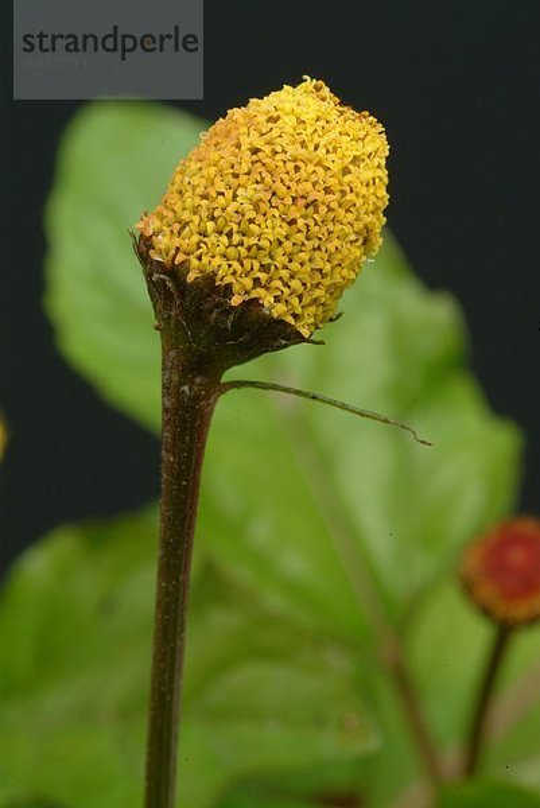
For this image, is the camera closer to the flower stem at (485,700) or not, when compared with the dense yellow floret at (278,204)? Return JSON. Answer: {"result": false}
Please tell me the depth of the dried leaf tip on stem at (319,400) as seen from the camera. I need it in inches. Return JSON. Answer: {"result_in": 5.8}
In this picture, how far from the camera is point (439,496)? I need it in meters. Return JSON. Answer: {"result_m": 0.273}
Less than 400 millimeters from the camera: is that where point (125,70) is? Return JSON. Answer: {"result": true}
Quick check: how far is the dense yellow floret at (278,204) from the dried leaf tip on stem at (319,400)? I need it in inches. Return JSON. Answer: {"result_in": 0.6}
